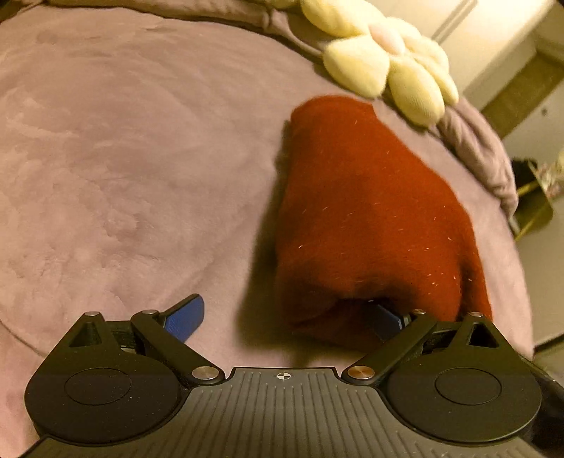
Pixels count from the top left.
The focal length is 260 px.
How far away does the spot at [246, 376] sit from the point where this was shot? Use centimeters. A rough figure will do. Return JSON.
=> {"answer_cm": 6}
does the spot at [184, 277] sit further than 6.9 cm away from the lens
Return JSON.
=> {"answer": true}
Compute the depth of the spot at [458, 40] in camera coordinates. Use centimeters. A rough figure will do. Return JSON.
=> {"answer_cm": 126}
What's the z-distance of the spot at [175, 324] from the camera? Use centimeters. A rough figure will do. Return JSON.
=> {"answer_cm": 10}
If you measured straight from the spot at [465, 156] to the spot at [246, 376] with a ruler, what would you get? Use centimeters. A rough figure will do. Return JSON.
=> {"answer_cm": 81}
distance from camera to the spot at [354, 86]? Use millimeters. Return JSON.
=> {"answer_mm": 488}
